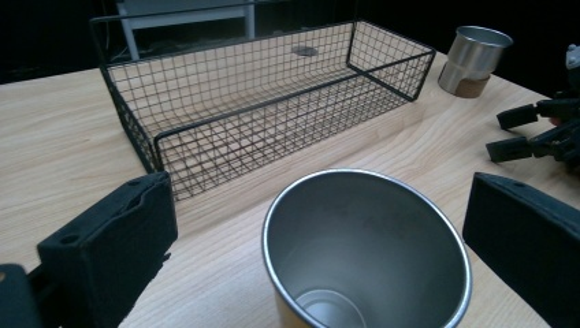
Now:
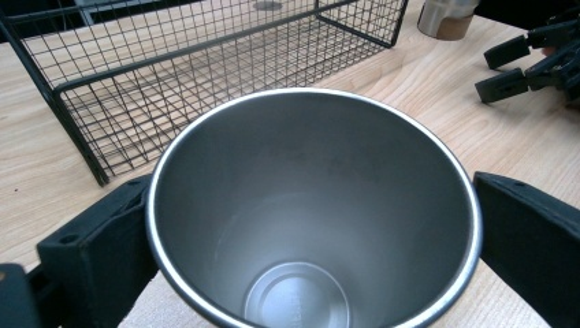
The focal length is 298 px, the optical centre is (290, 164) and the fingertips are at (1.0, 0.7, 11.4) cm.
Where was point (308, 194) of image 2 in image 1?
[346, 241]
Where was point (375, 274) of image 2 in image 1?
[393, 308]
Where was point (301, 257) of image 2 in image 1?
[332, 287]
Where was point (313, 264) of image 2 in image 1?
[341, 294]
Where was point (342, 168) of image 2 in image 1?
[375, 225]
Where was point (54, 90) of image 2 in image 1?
[154, 138]
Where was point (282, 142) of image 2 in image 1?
[335, 205]
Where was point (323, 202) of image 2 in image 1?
[357, 248]
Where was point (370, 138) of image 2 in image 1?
[397, 208]
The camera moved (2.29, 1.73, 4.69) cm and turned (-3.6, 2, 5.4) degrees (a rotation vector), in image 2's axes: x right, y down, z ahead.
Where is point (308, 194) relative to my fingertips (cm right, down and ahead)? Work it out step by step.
Same point in image 1: (346, 241)
Lens distortion: small
Without the rotation = (346, 241) rotated by (3.6, -2, -5.4) degrees = (341, 216)
Parallax in x = 341 - 308 = 33 px
Pixels from centre = 341 - 290 = 51 px
Depth = (focal length * move right - pixels from centre * move ahead) / parallax = (298 * 2.29 - 51 * 4.69) / 33 = (682.42 - 239.19) / 33 = 443.23 / 33 = 13.4 cm
Right of the camera = (x - centre x) * depth / focal length = (308 - 290) * 13.4 / 298 = 0.8 cm
Down from the camera = (y - centre y) * depth / focal length = (194 - 164) * 13.4 / 298 = 1.3 cm
From the fingertips = (right, down, depth) - fingertips = (0.8, 1.3, 13.4) - (1.0, 0.7, 11.4) = (-0.2, 0.6, 2.0) cm
Would closing now pinch that exact spot? no
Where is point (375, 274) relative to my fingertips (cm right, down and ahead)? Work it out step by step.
Same point in image 1: (393, 308)
Lens distortion: small, but the parallax is too slight for a reliable depth
Estimated depth ≈ 12.7 cm
Right of the camera = (x - centre x) * depth / focal length = (375 - 290) * 12.7 / 298 = 3.6 cm
Down from the camera = (y - centre y) * depth / focal length = (274 - 164) * 12.7 / 298 = 4.7 cm
From the fingertips = (right, down, depth) - fingertips = (3.6, 4.7, 12.7) - (1.0, 0.7, 11.4) = (2.6, 4.0, 1.3) cm
Would closing now pinch that exact spot? no
